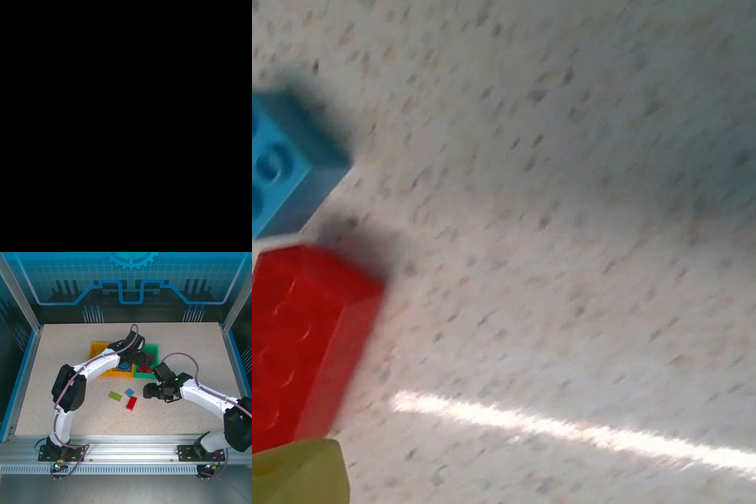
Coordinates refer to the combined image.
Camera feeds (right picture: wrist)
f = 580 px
Which way should I jog the tool to line it up with the blue brick located at [269, 162], left or right?
[a] right [b] left
[b] left
How far forward is the red brick located at [294, 343], measured from the fingertips along where the gripper points?
[a] 146 mm [b] 16 mm [c] 33 mm [d] 70 mm
[d] 70 mm
how far left or right do the fingers have to go to be in line with the red brick located at [294, 343]
[a] left: 78 mm [b] right: 78 mm
[a] left: 78 mm
In the approach direction, what's the distance between the fingertips and the blue brick located at [269, 162]?
[a] 43 mm [b] 88 mm
[b] 88 mm
For the gripper to line up with the blue brick located at [269, 162], what vertical move in the gripper's frame is needed?
[a] down: 23 mm [b] up: 23 mm
[b] up: 23 mm
